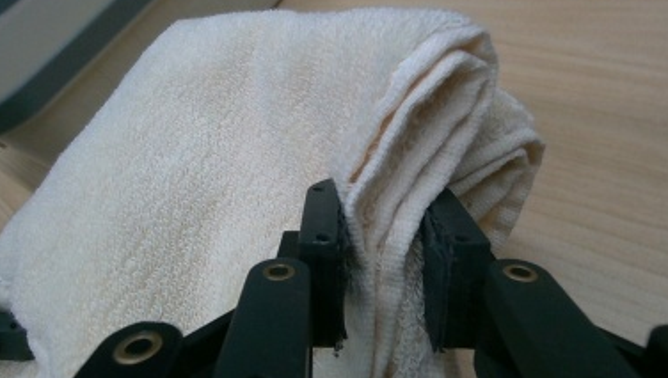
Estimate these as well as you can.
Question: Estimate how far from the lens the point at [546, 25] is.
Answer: 215 mm

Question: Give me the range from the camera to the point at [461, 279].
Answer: 75 mm

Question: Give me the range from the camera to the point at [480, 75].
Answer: 89 mm

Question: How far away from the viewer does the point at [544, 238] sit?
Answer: 156 mm

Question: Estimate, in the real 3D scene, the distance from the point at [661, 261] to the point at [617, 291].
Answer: 20 mm

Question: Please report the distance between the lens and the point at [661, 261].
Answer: 137 mm

